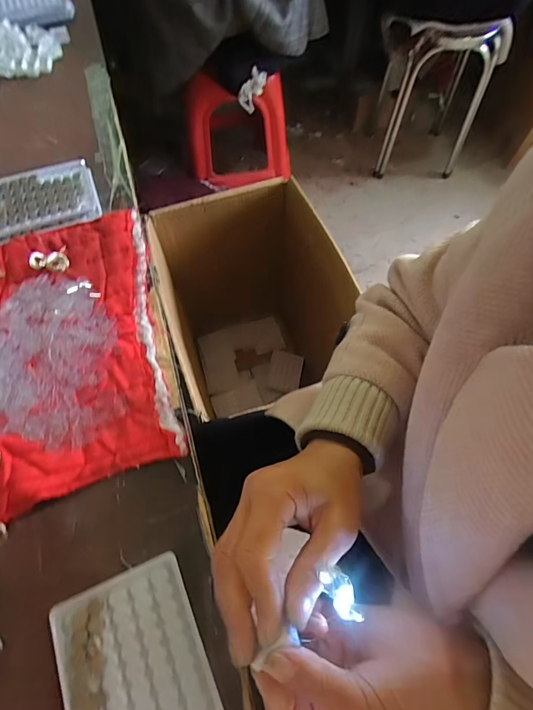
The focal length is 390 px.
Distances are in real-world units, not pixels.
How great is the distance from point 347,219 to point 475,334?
1378mm

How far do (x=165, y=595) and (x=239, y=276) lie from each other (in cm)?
76.4

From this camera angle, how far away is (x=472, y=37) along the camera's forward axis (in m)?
1.25

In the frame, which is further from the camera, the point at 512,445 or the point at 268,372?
the point at 268,372

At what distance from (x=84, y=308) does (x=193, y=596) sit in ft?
0.93

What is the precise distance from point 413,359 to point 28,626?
35.5 centimetres

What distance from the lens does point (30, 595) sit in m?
0.28

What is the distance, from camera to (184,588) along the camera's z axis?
280 mm

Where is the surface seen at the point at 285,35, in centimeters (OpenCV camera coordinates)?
(4.8, -82.6, 102.3)

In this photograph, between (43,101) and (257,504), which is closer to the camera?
(257,504)

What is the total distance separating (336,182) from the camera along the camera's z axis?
164.4 cm

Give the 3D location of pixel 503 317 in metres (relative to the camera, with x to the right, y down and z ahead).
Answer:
(0.129, -0.020, 0.211)

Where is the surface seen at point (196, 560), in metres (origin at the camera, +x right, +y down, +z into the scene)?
(-0.054, 0.158, 0.289)

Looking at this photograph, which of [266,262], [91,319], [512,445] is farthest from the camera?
[266,262]

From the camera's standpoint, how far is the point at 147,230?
77.1 cm

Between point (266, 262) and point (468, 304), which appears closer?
point (468, 304)

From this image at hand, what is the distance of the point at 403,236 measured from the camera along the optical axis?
56.66 inches

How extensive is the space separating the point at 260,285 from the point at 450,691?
857 mm

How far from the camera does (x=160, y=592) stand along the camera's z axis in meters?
0.28

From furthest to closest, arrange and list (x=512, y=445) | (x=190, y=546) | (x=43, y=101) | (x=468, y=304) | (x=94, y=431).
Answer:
(x=43, y=101)
(x=94, y=431)
(x=190, y=546)
(x=468, y=304)
(x=512, y=445)

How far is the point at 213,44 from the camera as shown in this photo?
106.3cm

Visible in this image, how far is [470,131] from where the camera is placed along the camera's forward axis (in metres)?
1.48

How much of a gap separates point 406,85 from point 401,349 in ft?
4.58
